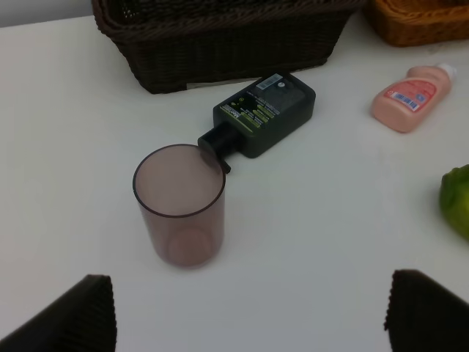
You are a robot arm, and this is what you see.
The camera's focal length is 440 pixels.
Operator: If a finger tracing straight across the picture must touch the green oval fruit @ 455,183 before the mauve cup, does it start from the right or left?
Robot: Right.
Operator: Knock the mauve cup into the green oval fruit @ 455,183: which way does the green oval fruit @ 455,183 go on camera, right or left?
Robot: Right.
